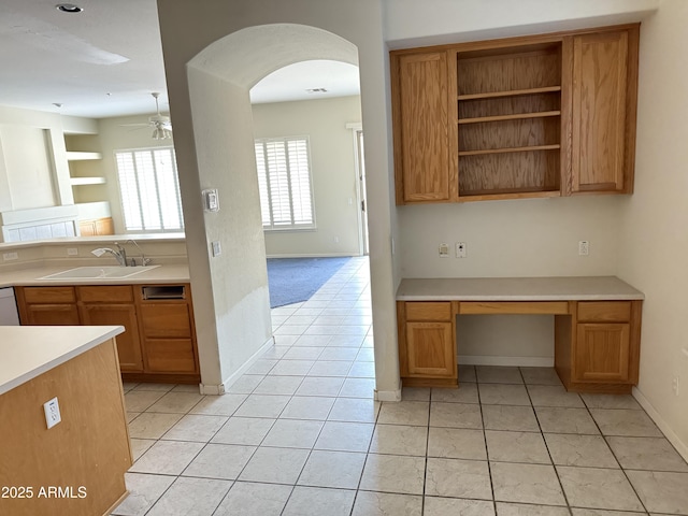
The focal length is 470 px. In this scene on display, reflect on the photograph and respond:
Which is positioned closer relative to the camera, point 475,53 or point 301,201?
point 475,53

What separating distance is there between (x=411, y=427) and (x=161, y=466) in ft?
4.81

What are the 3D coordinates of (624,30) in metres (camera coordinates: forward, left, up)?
(2.87, -1.71, 1.38)

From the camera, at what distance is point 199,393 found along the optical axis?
354cm

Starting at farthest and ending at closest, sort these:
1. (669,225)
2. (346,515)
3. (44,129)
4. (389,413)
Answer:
(44,129), (389,413), (669,225), (346,515)

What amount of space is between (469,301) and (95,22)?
3.59 meters

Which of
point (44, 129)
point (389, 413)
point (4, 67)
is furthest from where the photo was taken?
point (44, 129)

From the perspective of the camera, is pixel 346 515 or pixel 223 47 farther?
pixel 223 47

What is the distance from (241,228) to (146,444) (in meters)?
1.77

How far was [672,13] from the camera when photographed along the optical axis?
2.48 m

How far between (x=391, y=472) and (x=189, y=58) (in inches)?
111

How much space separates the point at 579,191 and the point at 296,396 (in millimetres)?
2398

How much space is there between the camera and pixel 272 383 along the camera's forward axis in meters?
3.68

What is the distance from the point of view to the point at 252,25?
9.66 ft

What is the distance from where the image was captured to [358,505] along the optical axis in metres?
2.23

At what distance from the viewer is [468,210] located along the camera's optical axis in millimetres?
3502

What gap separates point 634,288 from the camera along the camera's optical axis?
9.99 feet

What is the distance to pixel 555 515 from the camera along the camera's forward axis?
2.09 meters

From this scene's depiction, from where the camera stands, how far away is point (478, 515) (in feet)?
6.95

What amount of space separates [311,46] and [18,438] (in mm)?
2945

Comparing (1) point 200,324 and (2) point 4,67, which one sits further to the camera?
(2) point 4,67

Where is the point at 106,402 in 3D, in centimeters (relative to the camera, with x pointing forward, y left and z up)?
(226, 113, -69)

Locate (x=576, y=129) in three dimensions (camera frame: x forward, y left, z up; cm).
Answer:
(301, -149, 82)
